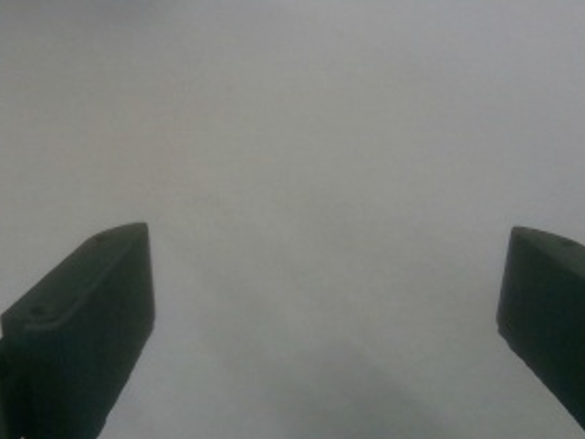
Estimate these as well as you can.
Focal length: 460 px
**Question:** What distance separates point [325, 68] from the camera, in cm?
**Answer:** Looks like 24.5 centimetres.

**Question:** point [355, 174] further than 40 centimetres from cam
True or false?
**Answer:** false

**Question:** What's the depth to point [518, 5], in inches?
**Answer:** Its depth is about 11.5 inches.

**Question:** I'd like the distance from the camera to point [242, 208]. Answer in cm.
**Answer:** Close to 18.5 centimetres.

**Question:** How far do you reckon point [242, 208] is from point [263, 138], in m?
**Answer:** Close to 0.042 metres.

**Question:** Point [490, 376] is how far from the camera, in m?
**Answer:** Roughly 0.146 metres.

